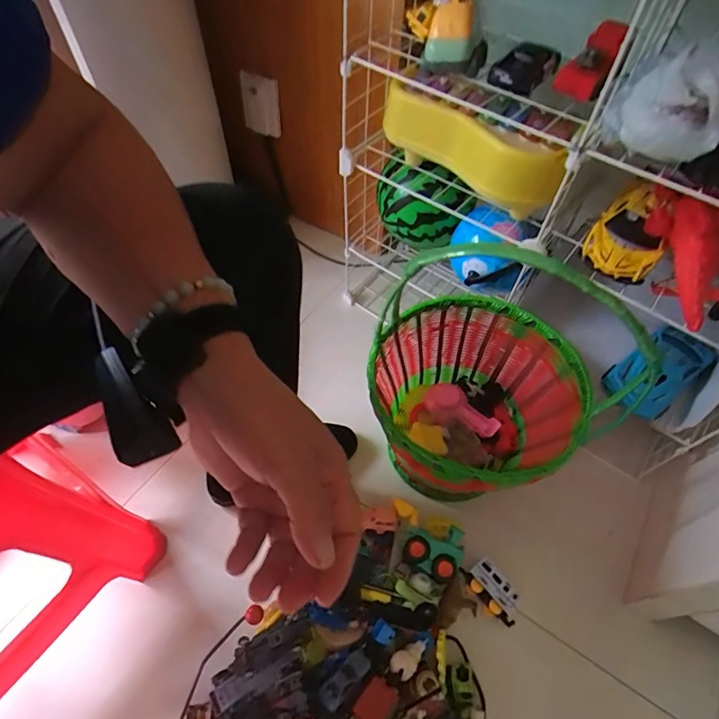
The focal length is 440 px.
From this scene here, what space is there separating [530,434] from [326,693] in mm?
444

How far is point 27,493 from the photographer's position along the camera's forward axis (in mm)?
435

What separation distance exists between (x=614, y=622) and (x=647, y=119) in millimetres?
596

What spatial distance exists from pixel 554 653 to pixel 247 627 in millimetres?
400

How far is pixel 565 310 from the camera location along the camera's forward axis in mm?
732

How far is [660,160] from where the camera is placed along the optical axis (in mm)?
411

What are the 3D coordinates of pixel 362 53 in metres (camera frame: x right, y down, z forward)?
(0.004, -0.414, 0.598)

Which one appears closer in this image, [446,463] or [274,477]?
[274,477]

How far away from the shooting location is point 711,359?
61.7cm

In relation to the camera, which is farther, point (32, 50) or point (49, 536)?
point (49, 536)

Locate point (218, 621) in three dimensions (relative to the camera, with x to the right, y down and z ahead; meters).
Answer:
(-0.191, 0.356, 0.600)

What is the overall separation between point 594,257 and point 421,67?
318 millimetres

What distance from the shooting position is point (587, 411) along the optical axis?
55.0cm

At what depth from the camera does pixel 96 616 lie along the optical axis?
0.59 meters

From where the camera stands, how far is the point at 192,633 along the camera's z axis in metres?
0.59

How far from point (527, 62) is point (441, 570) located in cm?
62.6

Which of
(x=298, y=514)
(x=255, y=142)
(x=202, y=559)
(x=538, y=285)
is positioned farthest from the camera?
(x=255, y=142)

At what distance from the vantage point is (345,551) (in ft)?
0.78

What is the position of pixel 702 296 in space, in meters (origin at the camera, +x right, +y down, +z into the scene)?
(0.365, -0.067, 0.471)

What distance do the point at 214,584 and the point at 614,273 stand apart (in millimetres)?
664

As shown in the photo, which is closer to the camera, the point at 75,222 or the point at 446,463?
the point at 75,222

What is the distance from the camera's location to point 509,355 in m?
0.70

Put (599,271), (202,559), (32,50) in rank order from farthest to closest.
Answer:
(202,559) > (599,271) > (32,50)
